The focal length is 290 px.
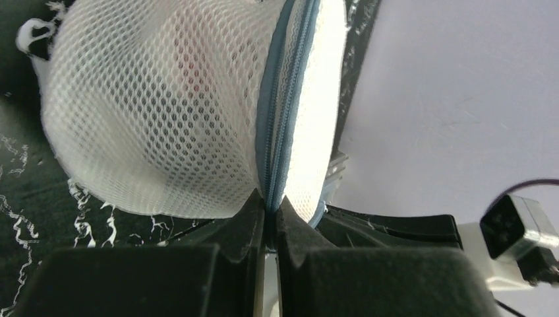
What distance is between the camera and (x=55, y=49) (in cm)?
15.2

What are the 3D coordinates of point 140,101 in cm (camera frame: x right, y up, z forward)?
(-7.0, 3.1, 14.8)

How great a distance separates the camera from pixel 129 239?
0.922 feet

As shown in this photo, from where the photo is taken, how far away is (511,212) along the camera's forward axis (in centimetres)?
21.3

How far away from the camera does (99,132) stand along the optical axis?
15.6cm

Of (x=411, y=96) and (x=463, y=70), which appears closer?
(x=463, y=70)

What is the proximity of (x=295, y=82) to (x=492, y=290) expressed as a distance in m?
0.232

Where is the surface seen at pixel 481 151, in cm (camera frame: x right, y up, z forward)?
(38.9, 1.8, 52.8)

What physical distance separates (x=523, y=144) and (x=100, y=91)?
24.64 inches

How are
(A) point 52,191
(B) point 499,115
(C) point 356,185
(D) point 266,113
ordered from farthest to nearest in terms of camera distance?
(C) point 356,185
(B) point 499,115
(A) point 52,191
(D) point 266,113

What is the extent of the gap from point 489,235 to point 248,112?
23.2 centimetres

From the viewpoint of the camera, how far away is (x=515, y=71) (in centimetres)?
47.4

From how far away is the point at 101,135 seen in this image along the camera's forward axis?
6.17 inches

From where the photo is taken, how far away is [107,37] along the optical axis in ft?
0.489

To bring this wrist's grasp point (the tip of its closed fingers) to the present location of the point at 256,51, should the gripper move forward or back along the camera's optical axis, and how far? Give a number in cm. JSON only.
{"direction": "back", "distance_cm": 3.1}

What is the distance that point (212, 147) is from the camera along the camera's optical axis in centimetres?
14.7

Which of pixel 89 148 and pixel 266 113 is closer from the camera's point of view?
pixel 266 113

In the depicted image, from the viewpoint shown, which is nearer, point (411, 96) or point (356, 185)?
point (411, 96)

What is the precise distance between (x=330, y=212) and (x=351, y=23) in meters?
0.362

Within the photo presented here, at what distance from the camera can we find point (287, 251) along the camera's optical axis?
0.071 meters

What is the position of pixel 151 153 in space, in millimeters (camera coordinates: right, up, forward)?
(-67, 4, 156)

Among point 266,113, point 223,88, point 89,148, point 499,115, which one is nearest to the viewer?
point 266,113

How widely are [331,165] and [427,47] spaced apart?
305 mm

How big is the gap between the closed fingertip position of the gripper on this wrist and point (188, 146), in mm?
50

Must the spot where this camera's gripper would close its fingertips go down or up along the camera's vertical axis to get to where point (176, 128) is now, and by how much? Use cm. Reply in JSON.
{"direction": "up", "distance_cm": 3.5}

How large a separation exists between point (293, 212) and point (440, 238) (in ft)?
0.597

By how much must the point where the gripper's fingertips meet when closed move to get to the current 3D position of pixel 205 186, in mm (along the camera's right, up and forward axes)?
(-36, 3, 12)
